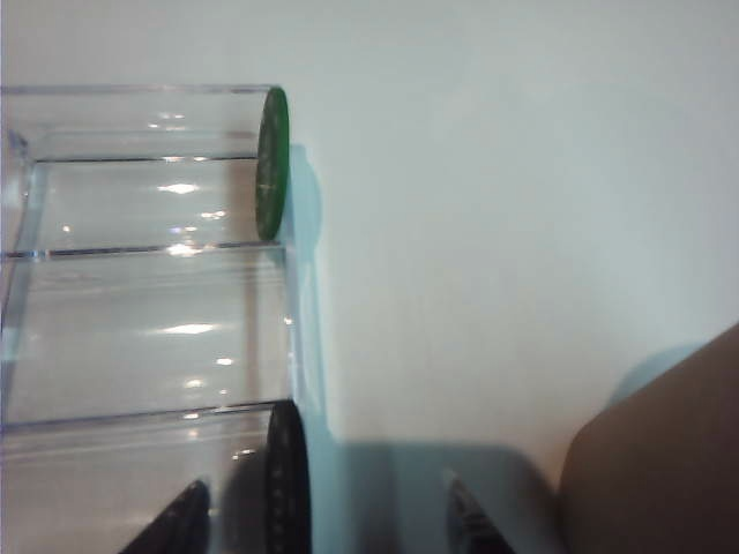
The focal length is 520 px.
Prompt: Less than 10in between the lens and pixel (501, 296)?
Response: yes

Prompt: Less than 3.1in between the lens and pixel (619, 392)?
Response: no

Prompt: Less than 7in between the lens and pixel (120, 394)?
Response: yes

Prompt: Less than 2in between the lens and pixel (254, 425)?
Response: no

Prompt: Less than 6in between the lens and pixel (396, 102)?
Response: no

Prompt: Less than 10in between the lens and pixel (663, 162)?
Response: yes

